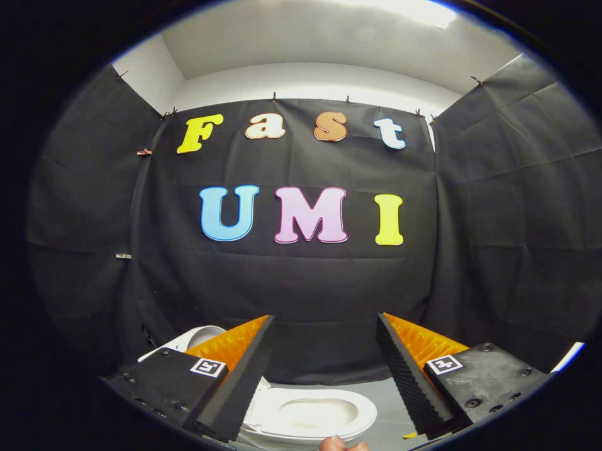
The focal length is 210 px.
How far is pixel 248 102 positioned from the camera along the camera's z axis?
1161 millimetres

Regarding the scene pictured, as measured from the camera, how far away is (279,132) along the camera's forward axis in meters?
1.119

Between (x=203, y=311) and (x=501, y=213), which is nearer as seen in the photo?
(x=501, y=213)

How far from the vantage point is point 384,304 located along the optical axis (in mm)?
959

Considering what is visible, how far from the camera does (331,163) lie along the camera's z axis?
1.089 meters

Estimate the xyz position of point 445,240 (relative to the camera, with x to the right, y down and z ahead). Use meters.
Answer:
(0.810, 0.093, 0.954)

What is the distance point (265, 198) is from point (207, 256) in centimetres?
45.6

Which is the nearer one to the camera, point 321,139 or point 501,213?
point 501,213

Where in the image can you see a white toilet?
[310, 414]

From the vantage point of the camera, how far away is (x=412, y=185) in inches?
41.96

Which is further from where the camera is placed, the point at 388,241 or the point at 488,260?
the point at 388,241

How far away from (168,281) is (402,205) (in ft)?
4.606

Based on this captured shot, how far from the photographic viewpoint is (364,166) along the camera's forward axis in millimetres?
1089

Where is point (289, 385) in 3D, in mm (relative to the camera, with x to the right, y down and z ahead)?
(-121, 1106, 881)

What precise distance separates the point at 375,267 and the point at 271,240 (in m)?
0.552

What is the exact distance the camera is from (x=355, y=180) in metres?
1.072

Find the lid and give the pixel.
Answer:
[201, 336]

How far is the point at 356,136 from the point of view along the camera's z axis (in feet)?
3.678

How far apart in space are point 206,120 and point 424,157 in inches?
58.39
